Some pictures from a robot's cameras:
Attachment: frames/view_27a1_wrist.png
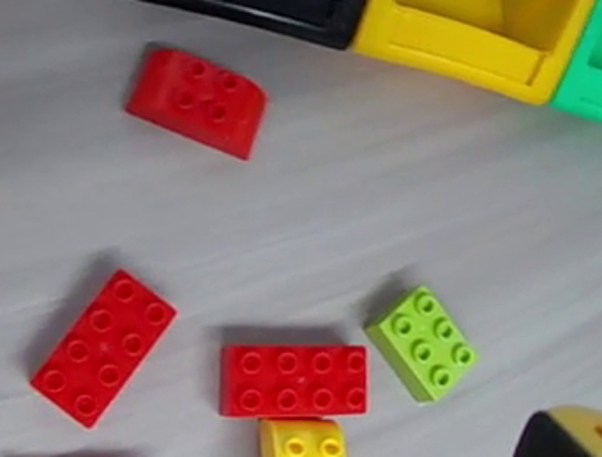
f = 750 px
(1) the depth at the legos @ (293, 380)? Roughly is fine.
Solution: 322 millimeters.
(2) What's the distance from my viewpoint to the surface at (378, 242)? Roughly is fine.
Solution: 375 millimeters.
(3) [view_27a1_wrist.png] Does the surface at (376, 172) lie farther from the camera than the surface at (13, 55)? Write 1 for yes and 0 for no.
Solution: 1
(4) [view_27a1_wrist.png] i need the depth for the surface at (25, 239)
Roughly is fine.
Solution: 312 millimeters.
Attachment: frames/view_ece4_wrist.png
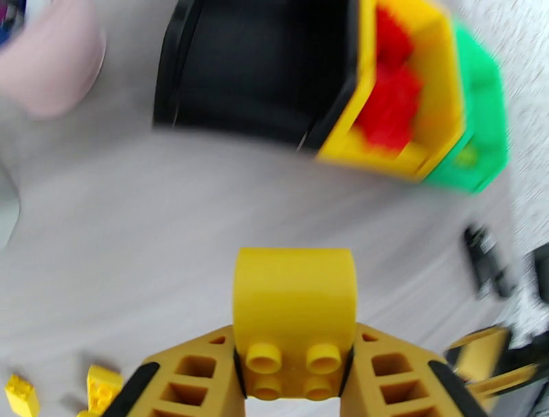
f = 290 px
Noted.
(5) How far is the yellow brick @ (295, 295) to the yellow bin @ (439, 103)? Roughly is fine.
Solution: 243 millimeters.
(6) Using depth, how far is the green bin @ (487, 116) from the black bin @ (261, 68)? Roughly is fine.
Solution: 283 millimeters.
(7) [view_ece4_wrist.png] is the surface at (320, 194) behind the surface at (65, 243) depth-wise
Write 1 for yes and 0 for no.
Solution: 1
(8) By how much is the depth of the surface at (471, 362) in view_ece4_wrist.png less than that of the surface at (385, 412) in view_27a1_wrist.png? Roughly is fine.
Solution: 173 millimeters.
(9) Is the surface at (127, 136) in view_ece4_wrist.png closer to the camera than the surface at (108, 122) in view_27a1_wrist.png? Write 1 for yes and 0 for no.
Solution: 1
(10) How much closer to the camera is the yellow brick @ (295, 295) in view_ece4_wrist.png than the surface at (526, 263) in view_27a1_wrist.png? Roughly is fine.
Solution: 338 millimeters.
